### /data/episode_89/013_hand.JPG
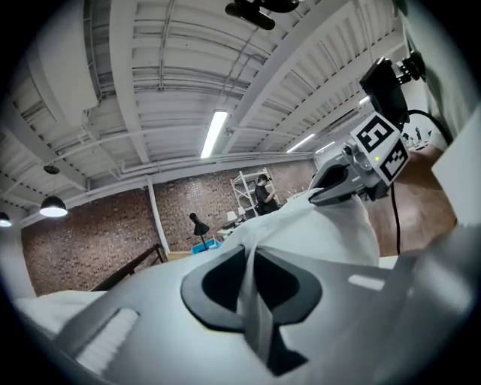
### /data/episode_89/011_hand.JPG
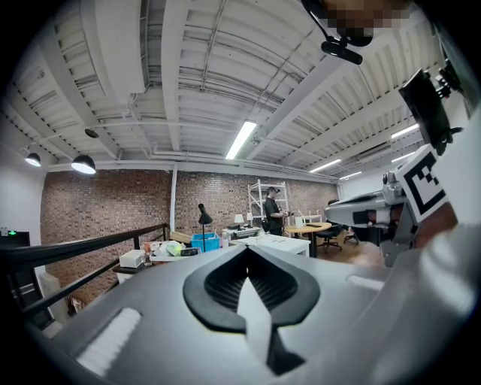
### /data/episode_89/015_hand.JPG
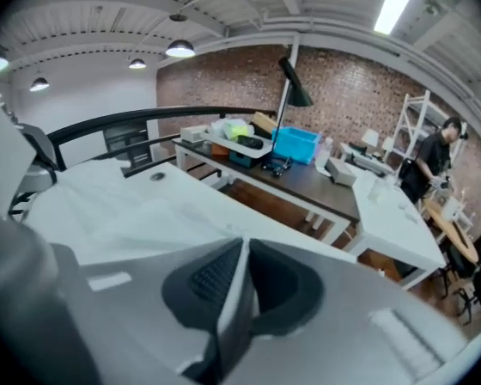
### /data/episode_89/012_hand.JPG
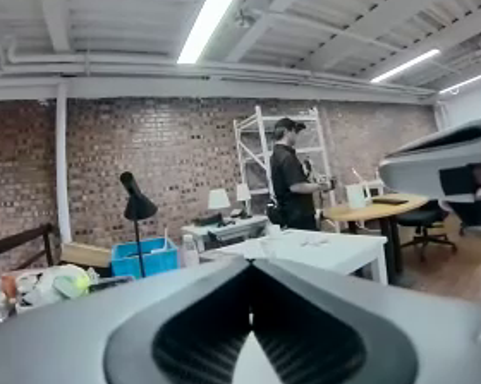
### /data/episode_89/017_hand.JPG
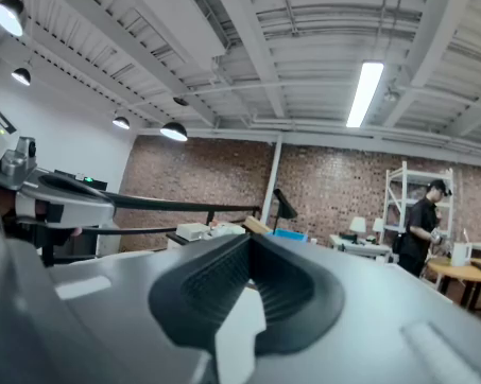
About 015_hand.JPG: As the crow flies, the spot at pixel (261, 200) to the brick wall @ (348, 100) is 225 cm.
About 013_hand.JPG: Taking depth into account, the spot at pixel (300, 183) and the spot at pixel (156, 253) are 601 cm apart.
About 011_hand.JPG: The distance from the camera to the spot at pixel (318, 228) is 168 cm.
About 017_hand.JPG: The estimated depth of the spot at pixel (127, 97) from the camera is 317 cm.
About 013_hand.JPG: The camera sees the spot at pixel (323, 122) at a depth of 329 cm.
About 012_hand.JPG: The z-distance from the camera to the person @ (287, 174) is 216 cm.
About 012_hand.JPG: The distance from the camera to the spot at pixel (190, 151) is 317 cm.
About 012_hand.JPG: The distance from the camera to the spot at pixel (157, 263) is 114 cm.
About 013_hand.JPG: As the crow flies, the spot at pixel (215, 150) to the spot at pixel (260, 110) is 163 cm.
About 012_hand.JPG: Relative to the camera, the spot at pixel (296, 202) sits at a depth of 218 cm.
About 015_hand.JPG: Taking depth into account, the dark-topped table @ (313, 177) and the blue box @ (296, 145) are 24 cm apart.
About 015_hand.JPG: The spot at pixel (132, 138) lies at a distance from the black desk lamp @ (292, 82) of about 674 cm.
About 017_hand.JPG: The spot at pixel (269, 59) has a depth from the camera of 156 cm.
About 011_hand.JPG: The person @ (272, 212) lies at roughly 213 cm from the camera.
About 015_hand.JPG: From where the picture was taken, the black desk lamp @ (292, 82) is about 41 cm away.
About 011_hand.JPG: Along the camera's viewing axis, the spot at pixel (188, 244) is 109 cm out.
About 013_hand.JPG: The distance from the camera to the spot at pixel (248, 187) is 364 cm.
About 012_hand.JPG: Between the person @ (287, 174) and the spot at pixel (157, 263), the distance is 136 cm.
